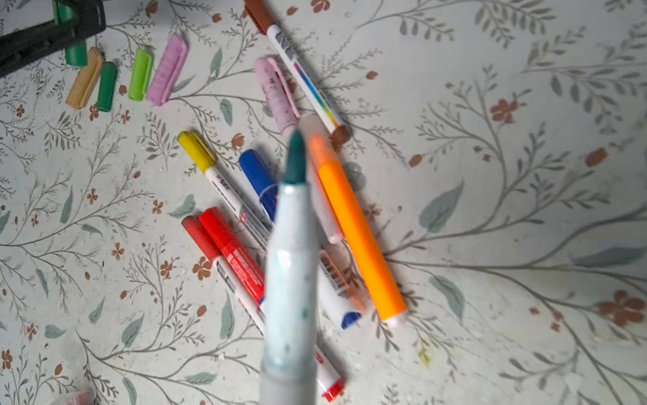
viewer distance to the point at [477, 207]: 0.21m.
farther one between the point at [104, 392] and the point at [569, 197]: The point at [104, 392].
depth reading for the point at [258, 291]: 0.23m.
the point at [420, 91] camera depth: 0.23m.
Euclidean distance the point at [569, 197] to the point at [104, 392]: 0.35m.
